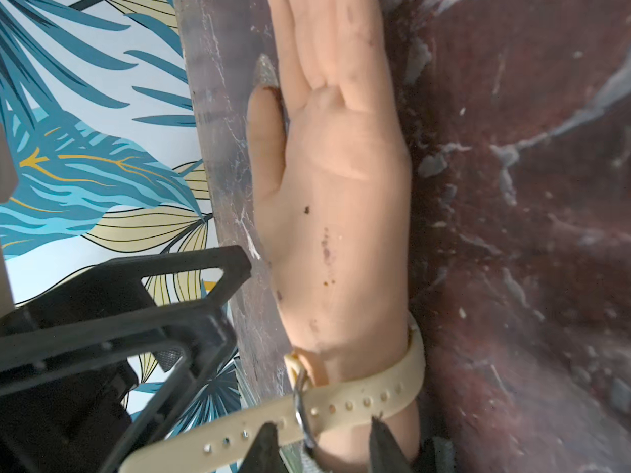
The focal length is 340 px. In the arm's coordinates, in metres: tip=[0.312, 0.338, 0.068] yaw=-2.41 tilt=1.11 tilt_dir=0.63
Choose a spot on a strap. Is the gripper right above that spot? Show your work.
Strap: pixel (198, 451)
Spot straight below the gripper: (468, 373)
Gap right in the picture ≈ -0.017 m
Gap up in the picture ≈ -0.007 m
Picture right, in the arm's axes = (cos(yaw), sin(yaw)) = (cos(-2.41), sin(-2.41)) = (-0.744, -0.668)
Picture up, in the arm's axes = (-sin(yaw), cos(yaw)) = (0.668, -0.744)
Move = gap right × picture right + gap up × picture up = -0.017 × (-0.744, -0.668) + (-0.007) × (0.668, -0.744) = (0.008, 0.017) m
Goal = tip + move = (0.312, 0.338) + (0.008, 0.017) = (0.320, 0.355) m
Distance to move = √(0.008² + 0.017²) = 0.019 m
Lined up (within 0.02 m)? 0.019 < 0.02, so yes
